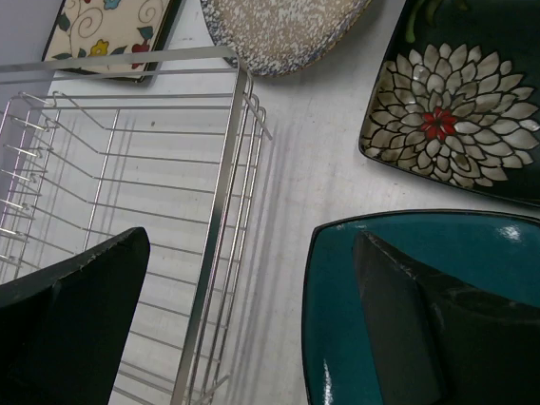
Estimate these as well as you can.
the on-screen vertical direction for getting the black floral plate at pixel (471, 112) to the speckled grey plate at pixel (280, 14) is up
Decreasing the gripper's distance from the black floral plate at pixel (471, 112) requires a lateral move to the right.
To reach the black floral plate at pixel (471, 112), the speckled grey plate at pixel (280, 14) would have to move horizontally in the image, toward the right.
